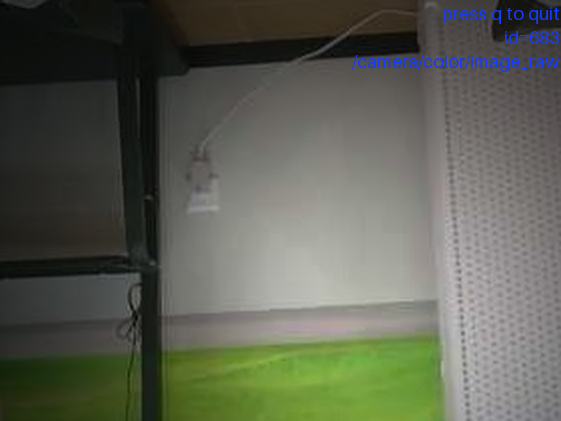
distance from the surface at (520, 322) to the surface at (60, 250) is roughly 3.8 feet
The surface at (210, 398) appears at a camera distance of 6.3 feet.
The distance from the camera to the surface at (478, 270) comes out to 4.6 feet.
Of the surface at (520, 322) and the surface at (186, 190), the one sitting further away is the surface at (186, 190).
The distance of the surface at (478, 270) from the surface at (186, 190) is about 2.8 feet.
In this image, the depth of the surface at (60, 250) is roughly 6.6 feet.
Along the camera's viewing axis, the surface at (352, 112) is 6.5 feet out.
